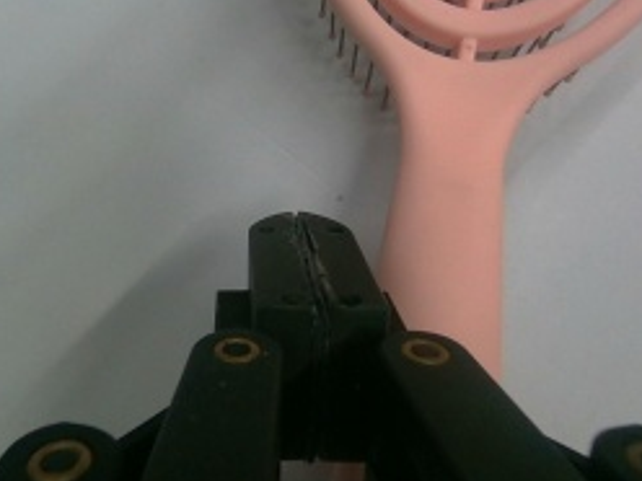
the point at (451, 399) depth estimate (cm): 7
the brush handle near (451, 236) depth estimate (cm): 11
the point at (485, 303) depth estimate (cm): 11
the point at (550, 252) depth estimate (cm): 14
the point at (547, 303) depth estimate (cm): 14
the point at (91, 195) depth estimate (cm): 13
